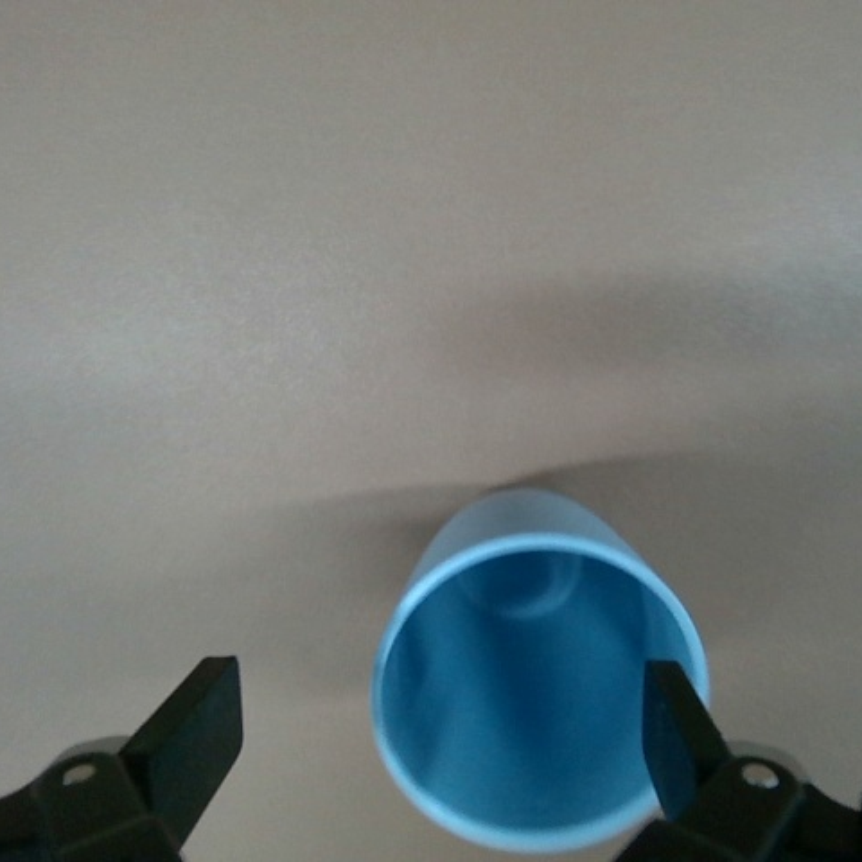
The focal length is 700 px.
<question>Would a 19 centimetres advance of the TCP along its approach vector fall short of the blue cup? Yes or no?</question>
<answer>no</answer>
